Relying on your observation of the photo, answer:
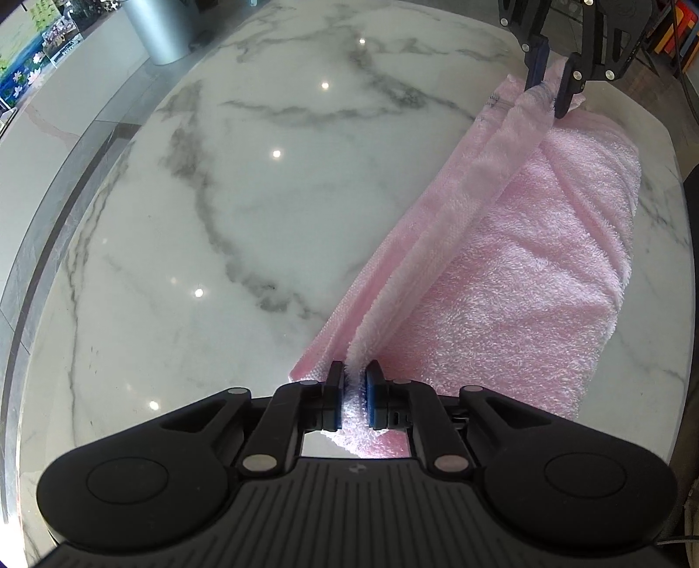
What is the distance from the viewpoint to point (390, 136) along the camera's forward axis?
0.668 feet

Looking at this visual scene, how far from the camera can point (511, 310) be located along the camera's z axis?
16.2cm

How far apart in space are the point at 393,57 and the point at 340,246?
19.4 cm

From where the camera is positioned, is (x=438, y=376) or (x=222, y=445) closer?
(x=222, y=445)

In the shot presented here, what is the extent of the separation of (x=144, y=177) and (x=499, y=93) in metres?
0.29

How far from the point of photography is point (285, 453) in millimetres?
66

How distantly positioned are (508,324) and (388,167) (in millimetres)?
122

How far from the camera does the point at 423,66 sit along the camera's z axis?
223 millimetres

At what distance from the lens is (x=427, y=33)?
9.36 inches

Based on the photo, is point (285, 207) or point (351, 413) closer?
point (351, 413)

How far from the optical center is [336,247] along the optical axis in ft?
0.61

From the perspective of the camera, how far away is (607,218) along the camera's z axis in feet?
0.54

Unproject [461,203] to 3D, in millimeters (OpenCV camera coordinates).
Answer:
(60, -57, 169)

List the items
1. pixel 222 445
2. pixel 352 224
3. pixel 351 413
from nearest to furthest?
pixel 222 445 < pixel 351 413 < pixel 352 224

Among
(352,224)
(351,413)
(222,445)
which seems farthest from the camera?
(352,224)

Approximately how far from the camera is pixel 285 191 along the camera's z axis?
195 mm

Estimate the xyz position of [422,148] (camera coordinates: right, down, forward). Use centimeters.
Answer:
(4.7, -10.7, 20.1)

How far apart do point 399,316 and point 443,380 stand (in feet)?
0.13

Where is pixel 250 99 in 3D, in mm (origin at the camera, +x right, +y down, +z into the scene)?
(-83, -166, 217)

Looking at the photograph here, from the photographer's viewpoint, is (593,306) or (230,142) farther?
(230,142)

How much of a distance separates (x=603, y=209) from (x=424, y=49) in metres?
0.21

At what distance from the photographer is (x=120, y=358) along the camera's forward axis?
0.17 metres

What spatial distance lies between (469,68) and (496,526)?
1.054 ft
